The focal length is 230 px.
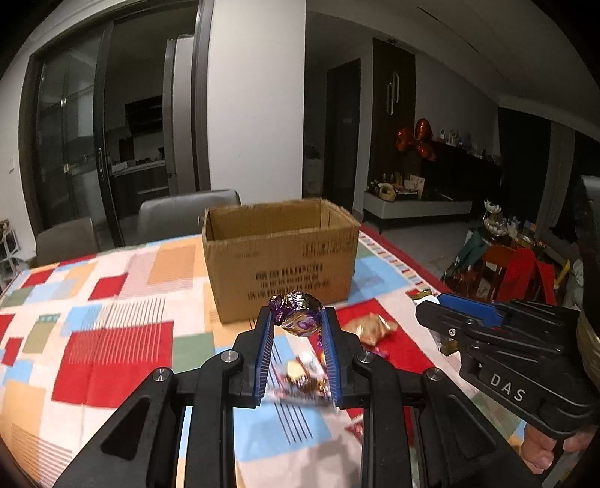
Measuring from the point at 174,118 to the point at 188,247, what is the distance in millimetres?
1168

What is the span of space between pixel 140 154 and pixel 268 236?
3.767 m

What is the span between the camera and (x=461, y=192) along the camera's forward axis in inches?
109.08

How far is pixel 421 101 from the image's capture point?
6.966 ft

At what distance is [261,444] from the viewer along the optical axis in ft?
0.631

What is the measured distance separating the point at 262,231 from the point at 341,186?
9.591 feet

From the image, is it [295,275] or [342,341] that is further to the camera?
[295,275]

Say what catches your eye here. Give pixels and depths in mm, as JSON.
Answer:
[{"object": "patchwork cloth", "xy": [113, 300], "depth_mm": 375}, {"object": "open cardboard box", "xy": [281, 259], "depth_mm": 325}, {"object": "gold wrapped snack", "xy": [371, 329], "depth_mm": 306}, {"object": "purple foil candy", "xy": [298, 310], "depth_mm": 126}]

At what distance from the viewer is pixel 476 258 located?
1.701 ft

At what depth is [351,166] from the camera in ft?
9.178

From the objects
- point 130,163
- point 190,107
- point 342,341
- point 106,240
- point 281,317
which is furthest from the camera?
point 130,163

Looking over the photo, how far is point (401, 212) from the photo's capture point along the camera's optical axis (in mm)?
2350

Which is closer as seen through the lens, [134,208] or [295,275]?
[295,275]

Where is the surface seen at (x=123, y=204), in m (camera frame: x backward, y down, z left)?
(-2.598, -0.736, 2.527)

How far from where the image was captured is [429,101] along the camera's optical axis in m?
2.148

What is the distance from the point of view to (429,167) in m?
2.457

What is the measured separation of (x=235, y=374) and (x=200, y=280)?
43.1cm

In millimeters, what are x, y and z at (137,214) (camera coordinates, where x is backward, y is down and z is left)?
(-2754, -605, 2351)
